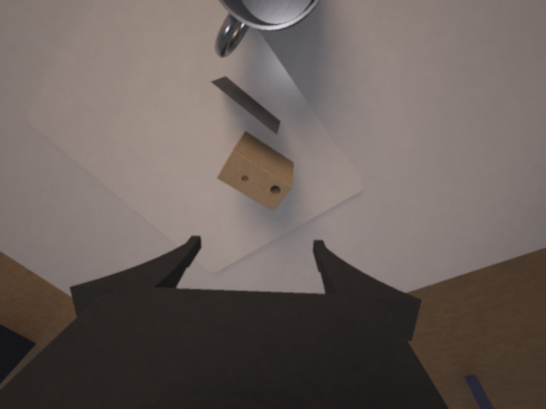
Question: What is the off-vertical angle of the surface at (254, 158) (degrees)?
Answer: 1

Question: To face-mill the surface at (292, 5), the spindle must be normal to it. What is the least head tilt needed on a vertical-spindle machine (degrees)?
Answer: 0

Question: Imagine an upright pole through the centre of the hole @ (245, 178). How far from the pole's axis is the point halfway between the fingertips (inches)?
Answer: 1.0

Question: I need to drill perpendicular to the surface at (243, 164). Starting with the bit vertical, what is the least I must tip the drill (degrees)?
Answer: 0

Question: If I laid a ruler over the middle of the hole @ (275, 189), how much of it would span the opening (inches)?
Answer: 0.4

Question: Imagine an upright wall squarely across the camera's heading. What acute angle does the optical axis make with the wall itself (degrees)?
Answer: 32

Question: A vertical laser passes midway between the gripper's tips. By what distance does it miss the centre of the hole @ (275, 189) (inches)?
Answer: 0.5

